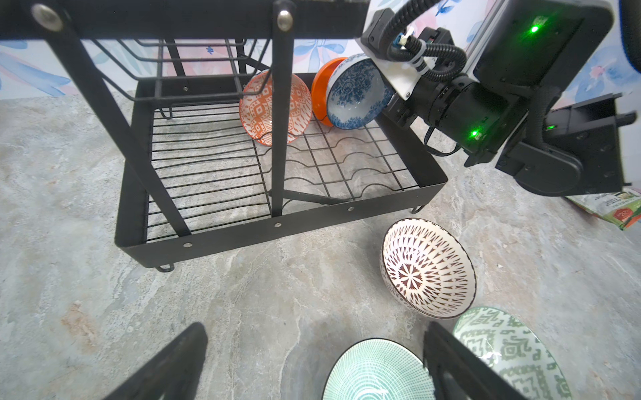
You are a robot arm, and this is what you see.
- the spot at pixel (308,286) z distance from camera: 11.3 inches
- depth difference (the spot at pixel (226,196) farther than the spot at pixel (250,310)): 2.9 inches
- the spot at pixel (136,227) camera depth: 9.9 inches
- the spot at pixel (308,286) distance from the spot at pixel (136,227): 8.2 inches
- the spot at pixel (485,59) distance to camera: 8.0 inches
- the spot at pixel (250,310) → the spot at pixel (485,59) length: 13.3 inches
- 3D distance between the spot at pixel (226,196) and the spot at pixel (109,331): 7.4 inches
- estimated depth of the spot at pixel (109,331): 9.2 inches
